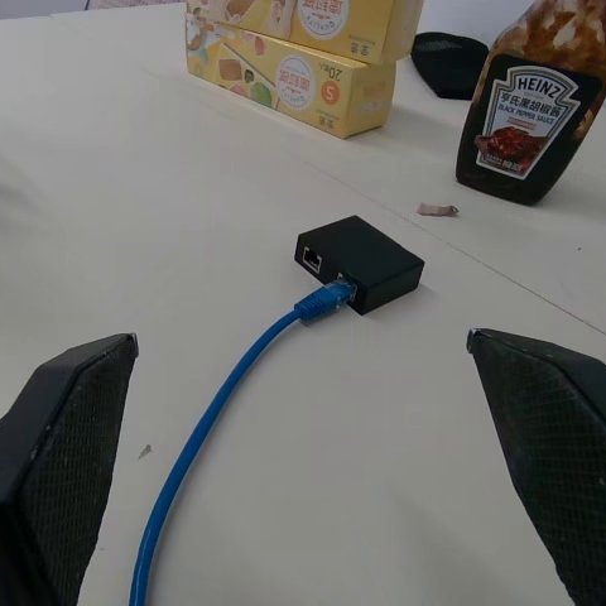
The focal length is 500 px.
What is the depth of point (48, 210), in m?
0.303
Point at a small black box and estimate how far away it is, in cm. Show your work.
Pixel: (349, 251)
Edges: (309, 231), (402, 295)
Apparent span = √((402 − 309)² + (295 − 231)²) = 113 px
Physical span ≈ 6.0 cm
Depth = focal length × physical span / apparent span = 500 × 6.0 / 113 = 26.5 cm
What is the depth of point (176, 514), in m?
0.170
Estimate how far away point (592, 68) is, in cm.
29.7
